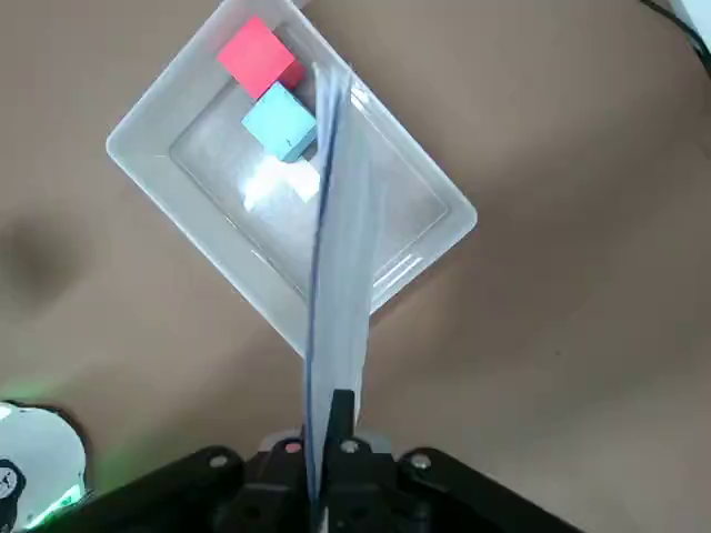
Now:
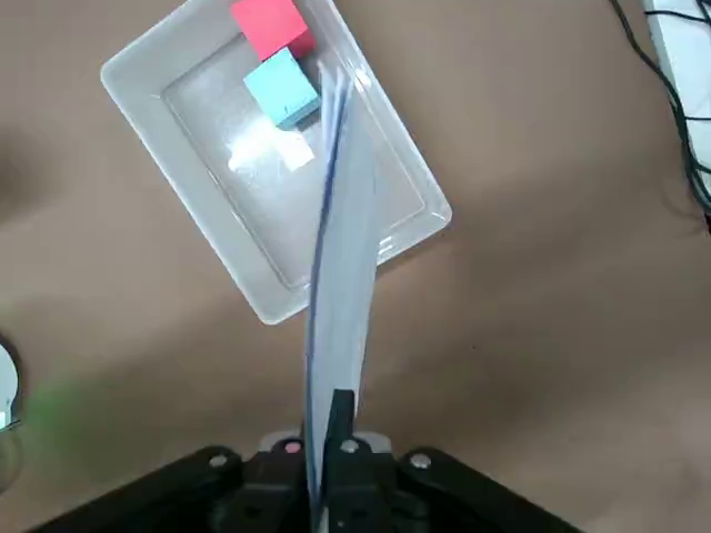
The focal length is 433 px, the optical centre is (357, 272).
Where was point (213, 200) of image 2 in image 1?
[234, 245]
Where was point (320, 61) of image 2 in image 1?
[314, 87]
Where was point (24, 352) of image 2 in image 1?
[85, 422]
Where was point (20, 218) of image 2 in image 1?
[60, 295]
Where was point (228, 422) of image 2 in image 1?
hidden
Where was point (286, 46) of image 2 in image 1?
[277, 80]
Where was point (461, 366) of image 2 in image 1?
[516, 368]
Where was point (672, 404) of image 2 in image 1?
out of view
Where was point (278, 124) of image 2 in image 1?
[283, 158]
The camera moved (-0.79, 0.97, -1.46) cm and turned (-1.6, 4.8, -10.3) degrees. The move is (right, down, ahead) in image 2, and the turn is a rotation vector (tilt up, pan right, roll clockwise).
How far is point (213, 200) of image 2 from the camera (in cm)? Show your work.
Match in image 1: (234, 245)
Lens distortion: small
With the camera's turn undone = (234, 245) rotated by (1.6, -4.8, 10.3) degrees = (202, 206)
Disparity in x = 202 - 213 = -11 px
Pixels from centre = 202 - 357 = -155 px
Depth = (focal length × move right - pixels from centre × move ahead) / disparity = (433 × (-0.79) - (-155) × (-1.46)) / (-11) = (-342.07 - 226.3) / (-11) = -568.37 / (-11) = 51.7 cm
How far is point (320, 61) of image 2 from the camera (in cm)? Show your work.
Match in image 1: (314, 87)
Lens distortion: small
With the camera's turn undone = (314, 87) rotated by (1.6, -4.8, 10.3) degrees = (312, 63)
Disparity in x = 312 - 320 = -8 px, too small to triangulate
Depth ≈ 51.5 cm
